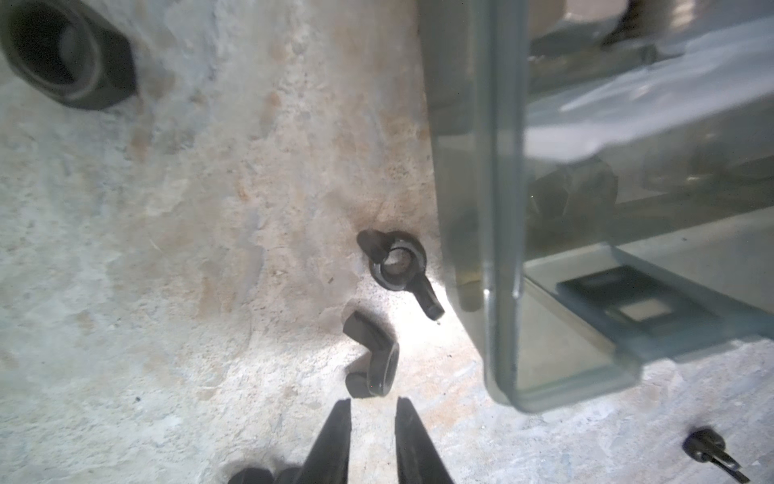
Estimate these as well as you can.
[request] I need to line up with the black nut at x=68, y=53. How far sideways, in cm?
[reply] 7.7 cm left
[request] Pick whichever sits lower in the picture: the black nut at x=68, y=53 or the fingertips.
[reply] The fingertips
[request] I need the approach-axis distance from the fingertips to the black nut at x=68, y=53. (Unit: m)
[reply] Around 0.023 m
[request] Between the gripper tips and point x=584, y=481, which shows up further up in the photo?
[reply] The gripper tips
